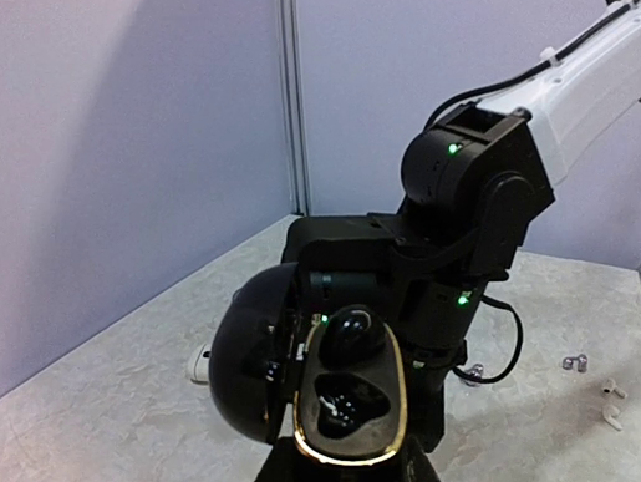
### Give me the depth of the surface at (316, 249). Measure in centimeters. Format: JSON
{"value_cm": 21.2}

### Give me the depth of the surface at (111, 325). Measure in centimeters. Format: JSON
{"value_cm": 56.5}

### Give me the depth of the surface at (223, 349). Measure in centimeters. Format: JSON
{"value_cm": 7.8}

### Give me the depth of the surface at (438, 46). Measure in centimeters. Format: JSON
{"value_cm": 68.3}

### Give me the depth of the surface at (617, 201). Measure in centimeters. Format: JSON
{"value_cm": 60.8}

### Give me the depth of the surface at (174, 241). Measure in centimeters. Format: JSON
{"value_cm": 68.1}

